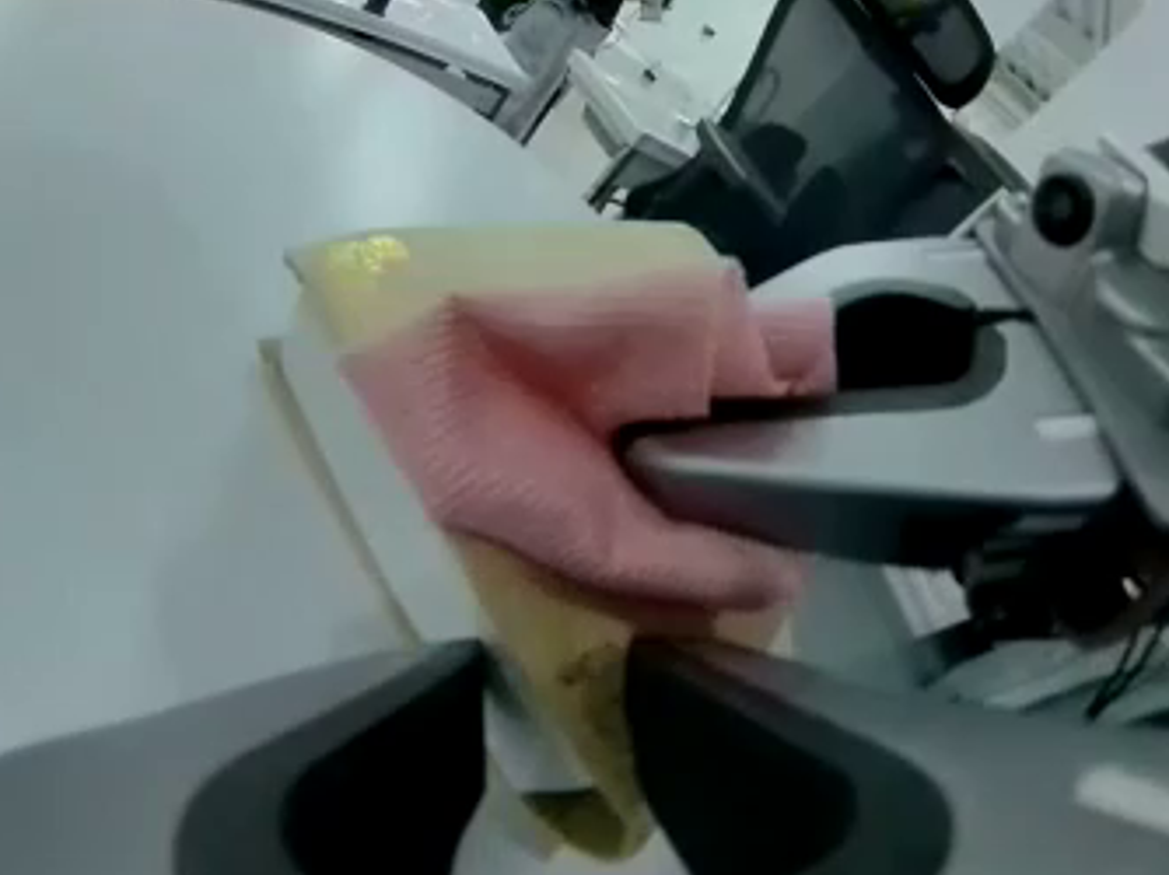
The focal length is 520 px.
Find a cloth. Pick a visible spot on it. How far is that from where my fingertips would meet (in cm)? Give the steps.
Where the fingertips would meet: pixel (587, 621), depth: about 11.0 cm
Cloth: pixel (477, 428), depth: about 10.5 cm
Ahead = object depth - fingertip depth = 10.5 - 11.0 = -0.5 cm
Right of the fingertips: about -2.3 cm
Down from the fingertips: about -4.3 cm
Total distance = sqrt(ahead^2 + right^2 + down^2) = sqrt((-0.5)^2 + (-2.3)^2 + (-4.3)^2) = 4.9 cm
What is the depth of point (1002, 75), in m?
3.408
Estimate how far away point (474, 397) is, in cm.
10.6
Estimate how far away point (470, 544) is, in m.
0.106
